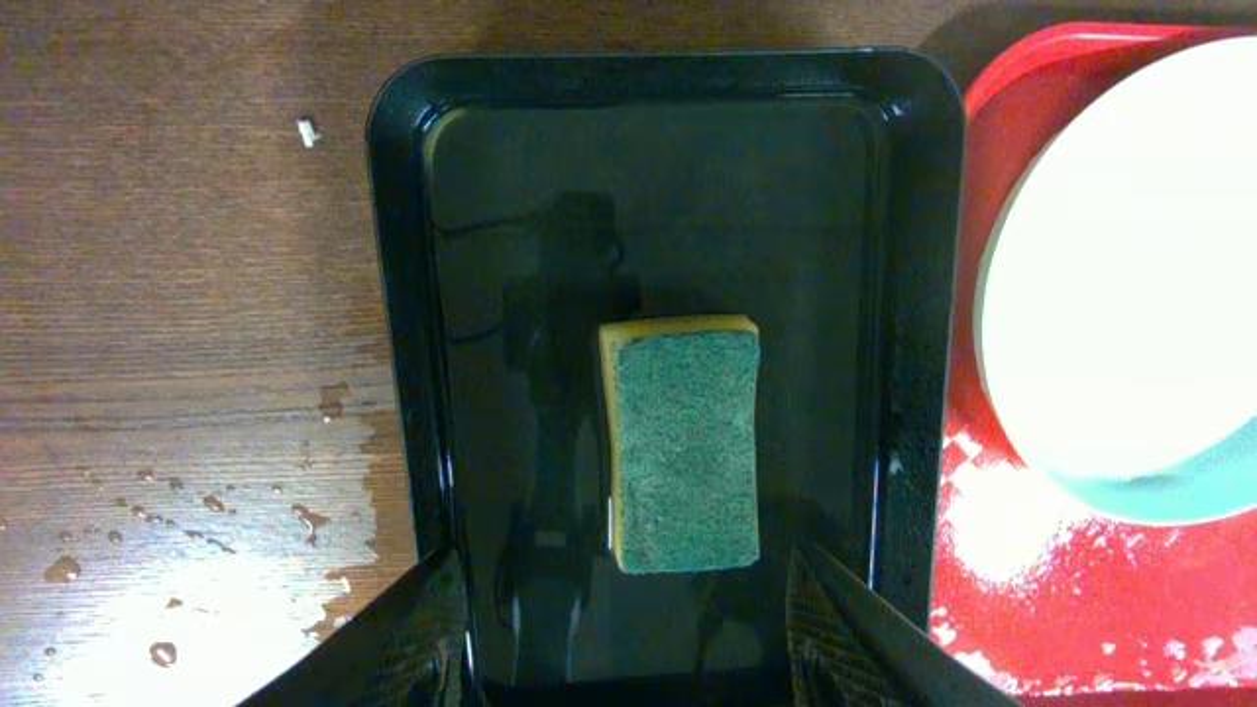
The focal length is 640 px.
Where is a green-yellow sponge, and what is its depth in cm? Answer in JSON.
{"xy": [680, 446], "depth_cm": 23.1}
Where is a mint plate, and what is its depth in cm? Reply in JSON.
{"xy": [1120, 273], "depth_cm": 26.2}
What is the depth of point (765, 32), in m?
0.234
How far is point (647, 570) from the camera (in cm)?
23.9
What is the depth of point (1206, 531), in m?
0.293
